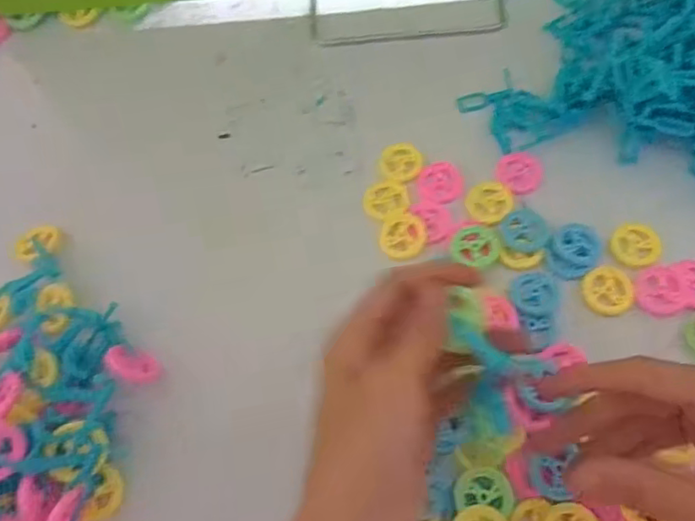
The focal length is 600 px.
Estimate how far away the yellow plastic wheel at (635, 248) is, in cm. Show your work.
Edges: (608, 245), (662, 245)
Physical span ≈ 3.3 cm
Span in the image = 662 - 608 = 54 px
Depth = focal length * physical span / span in the image = 600 * 3.3 / 54 = 36.7 cm
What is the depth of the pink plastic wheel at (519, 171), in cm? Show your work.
Edges: (494, 173), (543, 173)
Physical span ≈ 3.2 cm
Span in the image = 543 - 494 = 49 px
Depth = focal length * physical span / span in the image = 600 * 3.2 / 49 = 39.2 cm
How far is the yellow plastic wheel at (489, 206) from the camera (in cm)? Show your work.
Edges: (463, 202), (515, 202)
Physical span ≈ 3.3 cm
Span in the image = 515 - 463 = 52 px
Depth = focal length * physical span / span in the image = 600 * 3.3 / 52 = 38.1 cm
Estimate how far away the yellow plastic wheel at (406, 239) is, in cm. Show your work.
Edges: (403, 211), (403, 262)
Physical span ≈ 3.2 cm
Span in the image = 262 - 211 = 51 px
Depth = focal length * physical span / span in the image = 600 * 3.2 / 51 = 37.6 cm
